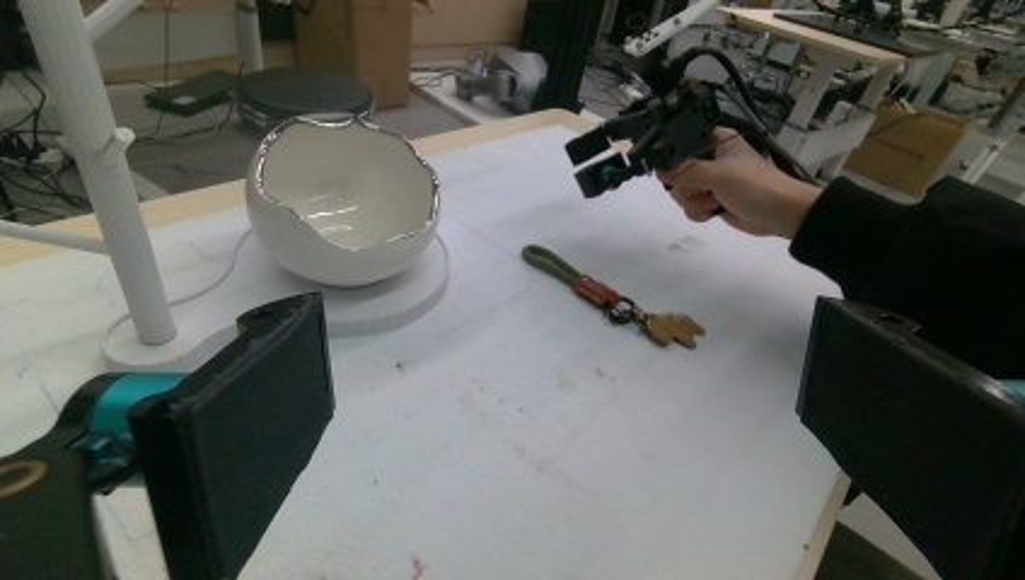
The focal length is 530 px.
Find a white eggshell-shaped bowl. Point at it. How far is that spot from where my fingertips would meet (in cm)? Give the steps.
Where the fingertips would meet: at (557, 324), depth ≈ 11.4 cm
White eggshell-shaped bowl: at (344, 201), depth ≈ 42.4 cm
Ahead = object depth − fingertip depth = 42.4 − 11.4 = 31.0 cm
Right of the fingertips ≈ -14.6 cm
Down from the fingertips ≈ -7.9 cm
Distance = √(ahead² + right² + down²) = √(31.0² + (-14.6)² + (-7.9)²) = 35.2 cm
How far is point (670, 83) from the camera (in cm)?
41.1
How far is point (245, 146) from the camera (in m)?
1.936
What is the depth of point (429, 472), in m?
0.303
